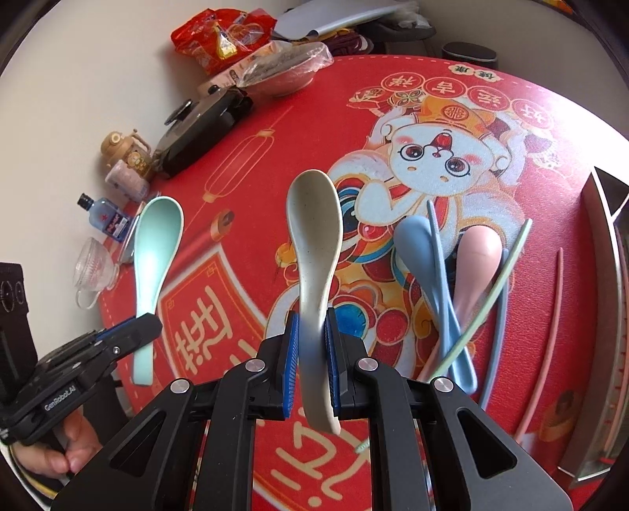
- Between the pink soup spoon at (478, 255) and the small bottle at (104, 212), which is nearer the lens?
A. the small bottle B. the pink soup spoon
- B
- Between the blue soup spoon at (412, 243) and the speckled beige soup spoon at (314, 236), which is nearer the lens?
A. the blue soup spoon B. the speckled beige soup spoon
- B
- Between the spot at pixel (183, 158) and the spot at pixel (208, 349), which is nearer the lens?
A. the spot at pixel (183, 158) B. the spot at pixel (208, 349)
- B
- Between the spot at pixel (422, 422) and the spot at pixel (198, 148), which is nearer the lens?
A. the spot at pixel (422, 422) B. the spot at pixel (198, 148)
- A
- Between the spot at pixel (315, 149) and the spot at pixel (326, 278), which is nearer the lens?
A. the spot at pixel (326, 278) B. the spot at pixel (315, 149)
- A
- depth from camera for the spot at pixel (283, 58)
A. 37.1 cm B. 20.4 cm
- A
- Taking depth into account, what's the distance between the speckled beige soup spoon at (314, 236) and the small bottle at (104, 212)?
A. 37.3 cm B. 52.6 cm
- B
